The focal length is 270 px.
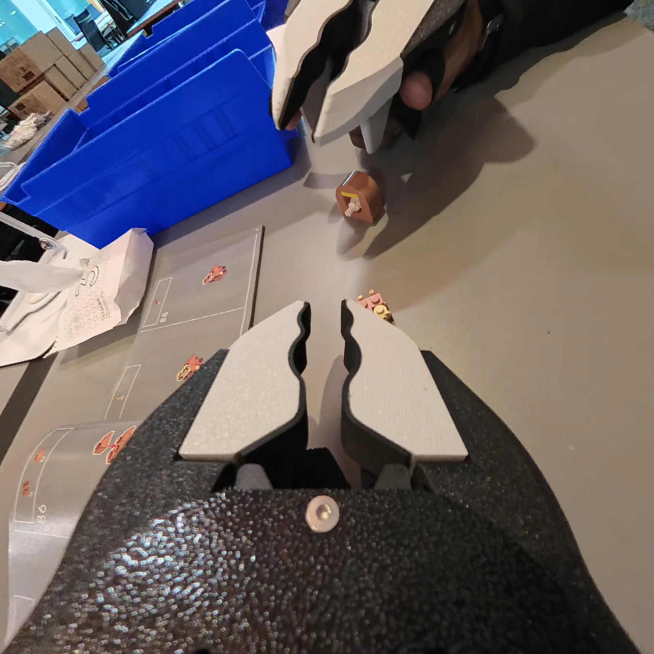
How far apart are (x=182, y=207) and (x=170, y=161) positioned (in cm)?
5.5

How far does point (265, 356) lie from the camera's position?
9.1cm

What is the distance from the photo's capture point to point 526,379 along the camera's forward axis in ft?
0.44

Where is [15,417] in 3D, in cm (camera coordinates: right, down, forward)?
(-30.6, 8.9, 27.0)

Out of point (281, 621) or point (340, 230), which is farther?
point (340, 230)

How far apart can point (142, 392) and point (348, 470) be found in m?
0.17

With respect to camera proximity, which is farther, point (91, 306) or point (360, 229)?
point (91, 306)

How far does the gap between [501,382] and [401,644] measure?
12.8 centimetres

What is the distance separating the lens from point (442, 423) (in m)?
0.07

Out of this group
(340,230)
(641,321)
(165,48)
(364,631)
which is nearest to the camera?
(364,631)

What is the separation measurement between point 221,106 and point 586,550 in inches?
14.15

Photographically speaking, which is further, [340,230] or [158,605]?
[340,230]

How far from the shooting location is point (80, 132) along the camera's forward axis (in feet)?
1.24

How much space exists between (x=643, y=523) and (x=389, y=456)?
0.378 feet

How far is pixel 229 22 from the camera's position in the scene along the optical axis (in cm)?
33.5

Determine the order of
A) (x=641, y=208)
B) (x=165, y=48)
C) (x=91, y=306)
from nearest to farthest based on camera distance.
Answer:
(x=641, y=208) → (x=91, y=306) → (x=165, y=48)

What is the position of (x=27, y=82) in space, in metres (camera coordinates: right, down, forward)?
(-1.889, -1.543, 1.732)

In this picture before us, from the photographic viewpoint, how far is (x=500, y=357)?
14.2 centimetres

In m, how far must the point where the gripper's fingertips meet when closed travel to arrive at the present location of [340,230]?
0.11

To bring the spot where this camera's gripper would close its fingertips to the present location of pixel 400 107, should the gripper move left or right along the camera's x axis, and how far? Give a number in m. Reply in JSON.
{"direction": "right", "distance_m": 0.050}

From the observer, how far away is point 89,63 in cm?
194.7

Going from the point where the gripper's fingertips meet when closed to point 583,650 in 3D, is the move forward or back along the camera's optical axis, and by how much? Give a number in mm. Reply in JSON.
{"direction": "back", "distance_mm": 107}

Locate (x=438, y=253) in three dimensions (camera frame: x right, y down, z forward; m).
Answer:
(0.075, -0.049, 0.184)

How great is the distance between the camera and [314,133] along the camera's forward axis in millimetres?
146

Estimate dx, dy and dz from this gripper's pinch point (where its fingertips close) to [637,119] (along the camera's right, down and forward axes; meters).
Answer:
(0.200, -0.123, 0.034)

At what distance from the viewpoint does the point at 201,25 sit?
0.33m

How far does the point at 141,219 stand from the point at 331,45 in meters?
0.27
